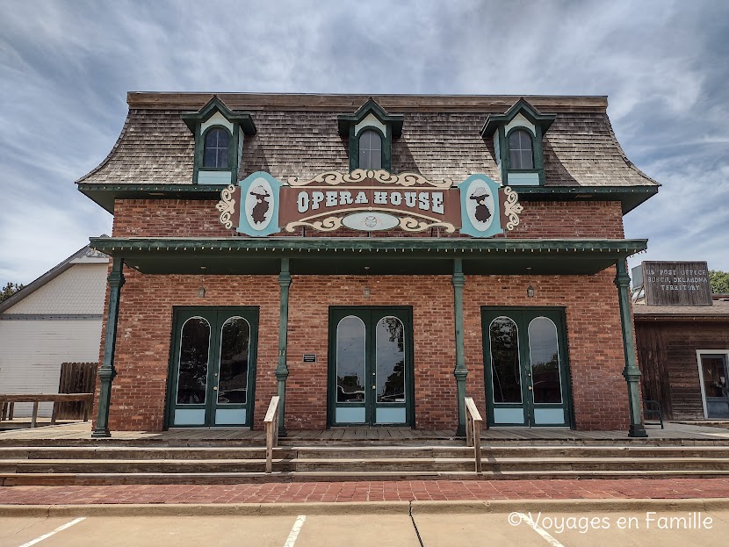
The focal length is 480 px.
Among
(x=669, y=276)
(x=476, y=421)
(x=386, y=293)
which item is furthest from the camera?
(x=669, y=276)

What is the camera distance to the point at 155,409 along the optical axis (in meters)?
9.95

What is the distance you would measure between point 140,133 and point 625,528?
12.2 meters

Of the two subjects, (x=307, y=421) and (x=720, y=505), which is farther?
(x=307, y=421)

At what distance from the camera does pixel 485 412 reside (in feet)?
33.0

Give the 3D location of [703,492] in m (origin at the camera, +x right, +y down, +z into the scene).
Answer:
(4.49, 2.90, 6.34)

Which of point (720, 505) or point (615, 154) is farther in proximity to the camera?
point (615, 154)

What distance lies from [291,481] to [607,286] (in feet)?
25.9

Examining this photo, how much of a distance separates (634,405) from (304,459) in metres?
5.93

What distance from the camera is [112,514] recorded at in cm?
569

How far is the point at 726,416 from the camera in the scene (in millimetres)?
12469

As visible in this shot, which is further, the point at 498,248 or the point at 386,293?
the point at 386,293

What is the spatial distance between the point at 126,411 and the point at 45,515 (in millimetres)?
4422

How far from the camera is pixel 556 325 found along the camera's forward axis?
10547 millimetres

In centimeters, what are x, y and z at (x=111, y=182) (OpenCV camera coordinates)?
(-554, -200, 1050)

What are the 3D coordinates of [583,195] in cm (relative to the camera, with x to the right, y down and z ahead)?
(493, -176, 1078)

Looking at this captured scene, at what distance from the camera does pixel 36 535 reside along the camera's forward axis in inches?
199

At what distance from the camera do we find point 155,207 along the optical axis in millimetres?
10891

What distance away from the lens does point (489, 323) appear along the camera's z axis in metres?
10.5

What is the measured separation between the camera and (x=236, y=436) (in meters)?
8.53

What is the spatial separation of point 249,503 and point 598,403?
7.61m

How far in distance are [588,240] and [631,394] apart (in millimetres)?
2899

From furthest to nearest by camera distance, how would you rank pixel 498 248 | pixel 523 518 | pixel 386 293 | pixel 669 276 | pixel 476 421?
pixel 669 276, pixel 386 293, pixel 498 248, pixel 476 421, pixel 523 518
